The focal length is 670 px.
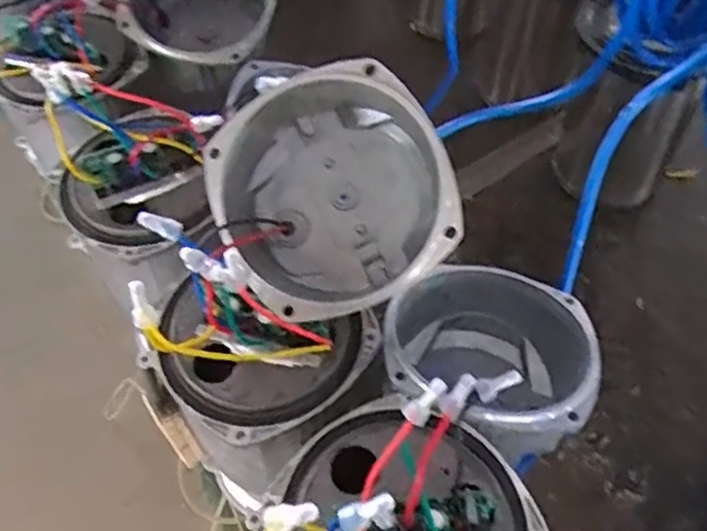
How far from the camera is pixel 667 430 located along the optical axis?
633 millimetres

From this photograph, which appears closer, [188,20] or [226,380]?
[226,380]

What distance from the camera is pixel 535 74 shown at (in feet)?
2.673

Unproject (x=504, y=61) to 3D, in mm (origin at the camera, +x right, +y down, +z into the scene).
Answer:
(188, -256, 855)

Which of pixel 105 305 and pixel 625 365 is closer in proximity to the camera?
pixel 625 365

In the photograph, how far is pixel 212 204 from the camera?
38.3cm

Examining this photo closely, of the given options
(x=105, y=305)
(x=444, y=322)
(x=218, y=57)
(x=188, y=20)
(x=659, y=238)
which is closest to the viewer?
(x=444, y=322)

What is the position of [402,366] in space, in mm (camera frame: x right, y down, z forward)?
(30, 63, 418)

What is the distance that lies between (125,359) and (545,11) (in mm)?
1350

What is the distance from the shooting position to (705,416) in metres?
0.640

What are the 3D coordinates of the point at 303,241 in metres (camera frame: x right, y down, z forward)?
(-0.033, -0.016, 0.446)

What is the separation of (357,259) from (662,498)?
0.367m

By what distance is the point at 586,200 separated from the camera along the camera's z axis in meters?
0.481

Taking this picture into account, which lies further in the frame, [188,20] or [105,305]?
[105,305]

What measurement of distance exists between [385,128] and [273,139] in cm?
7.2

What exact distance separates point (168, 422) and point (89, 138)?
0.415 metres

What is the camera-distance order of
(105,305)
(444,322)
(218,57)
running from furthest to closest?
1. (105,305)
2. (218,57)
3. (444,322)

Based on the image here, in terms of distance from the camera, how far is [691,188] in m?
0.785

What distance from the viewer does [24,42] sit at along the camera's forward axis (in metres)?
0.562

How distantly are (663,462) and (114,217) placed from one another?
1.687 feet

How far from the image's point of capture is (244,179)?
0.414 metres

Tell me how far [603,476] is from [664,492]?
51 millimetres

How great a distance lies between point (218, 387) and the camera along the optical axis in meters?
0.401
